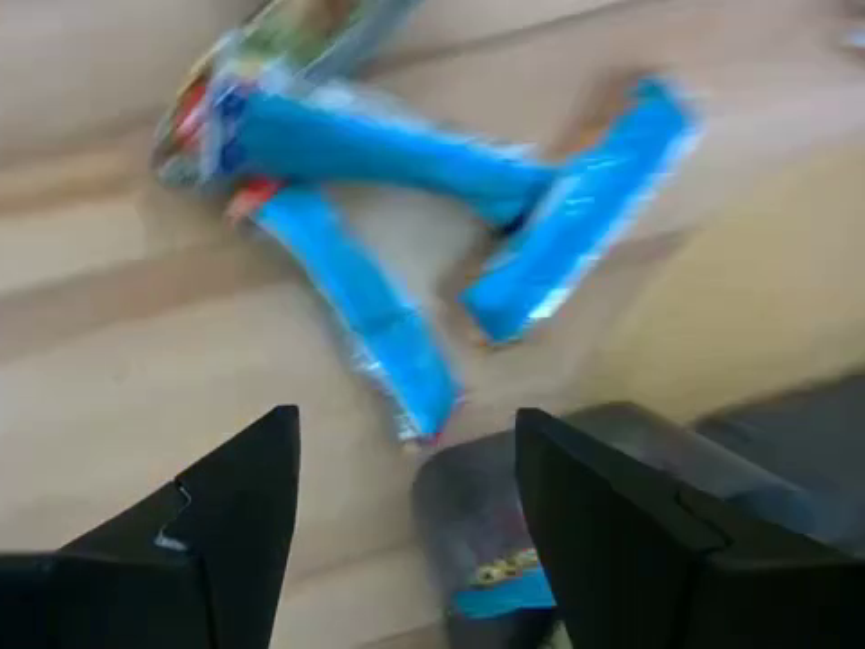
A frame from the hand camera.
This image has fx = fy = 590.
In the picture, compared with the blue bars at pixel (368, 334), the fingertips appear lower.
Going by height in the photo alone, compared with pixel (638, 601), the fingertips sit higher.
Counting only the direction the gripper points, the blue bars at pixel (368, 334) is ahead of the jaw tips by 12 centimeters.
